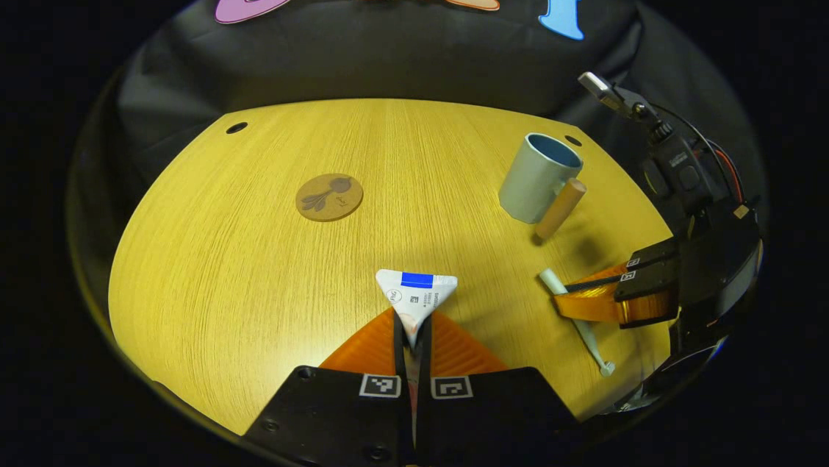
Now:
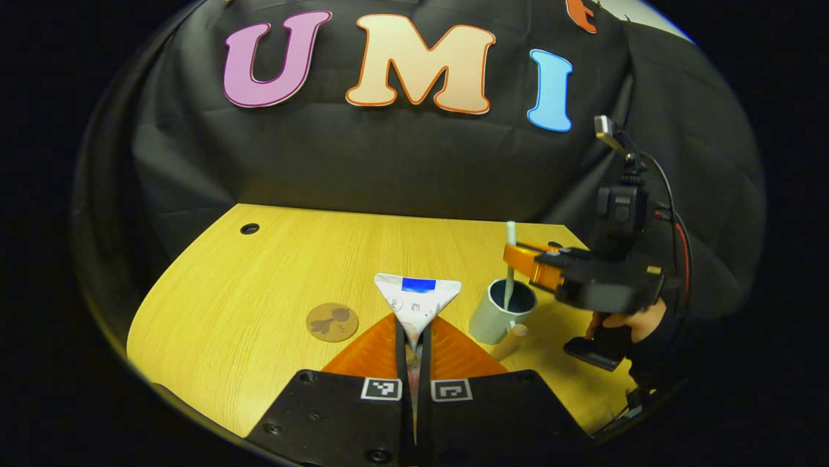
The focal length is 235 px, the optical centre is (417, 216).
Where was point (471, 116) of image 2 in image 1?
[480, 11]
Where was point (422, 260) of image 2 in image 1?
[434, 135]
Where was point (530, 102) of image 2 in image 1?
[541, 10]
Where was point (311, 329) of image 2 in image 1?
[301, 207]
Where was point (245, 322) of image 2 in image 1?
[222, 214]
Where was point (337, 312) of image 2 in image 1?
[336, 183]
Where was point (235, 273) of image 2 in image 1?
[217, 168]
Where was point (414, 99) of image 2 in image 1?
out of view
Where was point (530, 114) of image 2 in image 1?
[542, 19]
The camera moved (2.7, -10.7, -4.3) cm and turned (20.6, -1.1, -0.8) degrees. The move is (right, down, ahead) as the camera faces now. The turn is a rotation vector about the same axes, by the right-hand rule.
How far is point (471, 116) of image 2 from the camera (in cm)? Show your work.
Same point in image 1: (480, 11)
Lens distortion: too large to triangulate
Depth by eye ≈ 53.0 cm
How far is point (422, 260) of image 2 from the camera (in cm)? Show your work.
Same point in image 1: (434, 135)
Lens distortion: too large to triangulate
Depth by eye ≈ 43.5 cm
